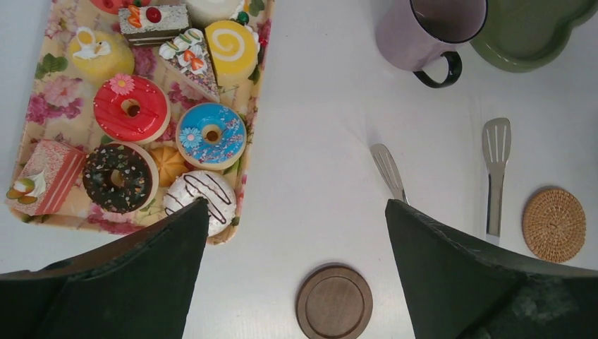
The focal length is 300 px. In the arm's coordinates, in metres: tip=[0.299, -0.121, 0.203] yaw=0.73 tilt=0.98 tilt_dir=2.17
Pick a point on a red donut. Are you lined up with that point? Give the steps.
Red donut: at (131, 109)
Spot straight below the gripper: (266, 202)
Error right in the picture ≈ -0.138 m
Error up in the picture ≈ 0.094 m
Picture right, in the arm's axes = (cos(yaw), sin(yaw)) = (cos(0.73), sin(0.73)) = (0.745, 0.667)
Picture up, in the arm's axes = (-sin(yaw), cos(yaw)) = (-0.667, 0.745)
Move = error right × picture right + error up × picture up = -0.138 × (0.745, 0.667) + 0.094 × (-0.667, 0.745) = (-0.166, -0.022) m
Goal = tip + move = (0.299, -0.121) + (-0.166, -0.022) = (0.133, -0.143) m
Distance to move = √((-0.166)² + (-0.022)²) = 0.167 m
Lined up (within 0.02 m)? 0.167 ≥ 0.02, so no
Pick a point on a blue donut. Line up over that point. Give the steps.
Blue donut: at (210, 131)
Spot straight below the gripper: (266, 202)
Error right in the picture ≈ -0.059 m
Error up in the picture ≈ 0.073 m
Picture right, in the arm's axes = (cos(yaw), sin(yaw)) = (cos(0.73), sin(0.73)) = (0.745, 0.667)
Picture up, in the arm's axes = (-sin(yaw), cos(yaw)) = (-0.667, 0.745)
Move = error right × picture right + error up × picture up = -0.059 × (0.745, 0.667) + 0.073 × (-0.667, 0.745) = (-0.093, 0.015) m
Goal = tip + move = (0.299, -0.121) + (-0.093, 0.015) = (0.206, -0.106) m
Distance to move = √((-0.093)² + 0.015²) = 0.094 m
Lined up to begin with (within 0.02 m)? 0.094 ≥ 0.02, so no
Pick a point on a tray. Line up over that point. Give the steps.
Tray: at (58, 120)
Spot straight below the gripper: (266, 202)
Error right in the picture ≈ -0.210 m
Error up in the picture ≈ 0.083 m
Picture right, in the arm's axes = (cos(yaw), sin(yaw)) = (cos(0.73), sin(0.73)) = (0.745, 0.667)
Picture up, in the arm's axes = (-sin(yaw), cos(yaw)) = (-0.667, 0.745)
Move = error right × picture right + error up × picture up = -0.210 × (0.745, 0.667) + 0.083 × (-0.667, 0.745) = (-0.212, -0.078) m
Goal = tip + move = (0.299, -0.121) + (-0.212, -0.078) = (0.087, -0.199) m
Distance to move = √((-0.212)² + (-0.078)²) = 0.226 m
Lined up to begin with (within 0.02 m)? 0.226 ≥ 0.02, so no
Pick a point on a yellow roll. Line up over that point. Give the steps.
Yellow roll: at (231, 42)
Spot straight below the gripper: (266, 202)
Error right in the picture ≈ -0.039 m
Error up in the picture ≈ 0.160 m
Picture right, in the arm's axes = (cos(yaw), sin(yaw)) = (cos(0.73), sin(0.73)) = (0.745, 0.667)
Picture up, in the arm's axes = (-sin(yaw), cos(yaw)) = (-0.667, 0.745)
Move = error right × picture right + error up × picture up = -0.039 × (0.745, 0.667) + 0.160 × (-0.667, 0.745) = (-0.136, 0.093) m
Goal = tip + move = (0.299, -0.121) + (-0.136, 0.093) = (0.163, -0.028) m
Distance to move = √((-0.136)² + 0.093²) = 0.165 m
Lined up to begin with (within 0.02 m)? 0.165 ≥ 0.02, so no
